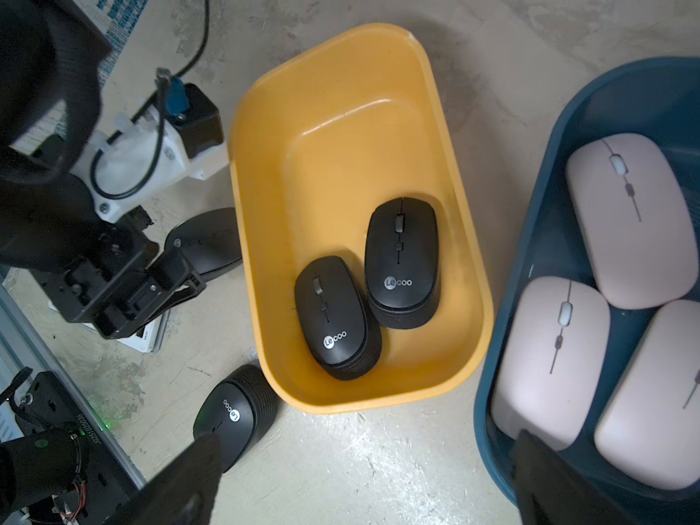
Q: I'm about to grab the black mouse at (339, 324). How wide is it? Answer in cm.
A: 5.8 cm.
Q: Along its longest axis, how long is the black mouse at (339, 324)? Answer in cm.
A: 9.7 cm.
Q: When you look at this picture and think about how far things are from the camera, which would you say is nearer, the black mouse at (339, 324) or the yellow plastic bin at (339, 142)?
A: The black mouse.
